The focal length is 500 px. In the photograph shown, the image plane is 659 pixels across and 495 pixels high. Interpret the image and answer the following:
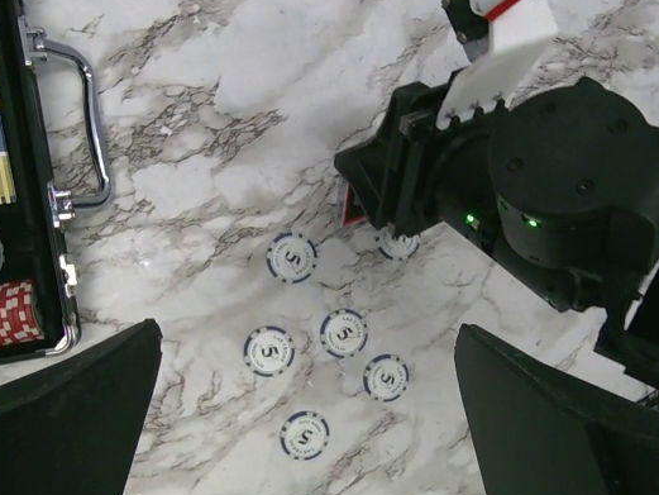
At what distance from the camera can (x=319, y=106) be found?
0.40 metres

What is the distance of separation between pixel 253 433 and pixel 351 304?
13.0cm

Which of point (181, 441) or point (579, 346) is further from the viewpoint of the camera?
point (579, 346)

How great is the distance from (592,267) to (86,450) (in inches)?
8.32

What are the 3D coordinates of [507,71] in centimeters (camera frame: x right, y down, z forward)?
(9.4, -9.3, 26.6)

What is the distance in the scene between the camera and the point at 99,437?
10.9cm

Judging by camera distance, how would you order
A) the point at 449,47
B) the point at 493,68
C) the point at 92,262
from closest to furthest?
1. the point at 493,68
2. the point at 92,262
3. the point at 449,47

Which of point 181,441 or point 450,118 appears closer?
point 450,118

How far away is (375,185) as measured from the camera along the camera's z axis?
0.34 metres

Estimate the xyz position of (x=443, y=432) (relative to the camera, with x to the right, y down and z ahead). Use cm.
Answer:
(10.1, 16.4, 43.0)

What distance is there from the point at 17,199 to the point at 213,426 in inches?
8.34

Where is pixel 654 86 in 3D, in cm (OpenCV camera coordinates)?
(31.8, -15.7, 48.9)

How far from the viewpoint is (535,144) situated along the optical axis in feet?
0.64

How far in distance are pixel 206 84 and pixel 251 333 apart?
193mm

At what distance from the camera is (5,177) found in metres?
0.32

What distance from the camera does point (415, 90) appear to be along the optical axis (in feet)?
0.92

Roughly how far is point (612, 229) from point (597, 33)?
37.0 cm

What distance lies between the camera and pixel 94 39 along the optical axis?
36.0cm

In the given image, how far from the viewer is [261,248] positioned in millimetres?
389

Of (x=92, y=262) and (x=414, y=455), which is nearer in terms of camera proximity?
(x=92, y=262)

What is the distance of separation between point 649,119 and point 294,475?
1.548ft

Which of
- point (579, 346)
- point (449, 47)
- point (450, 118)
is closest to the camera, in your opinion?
point (450, 118)

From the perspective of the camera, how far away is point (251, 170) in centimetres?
38.8
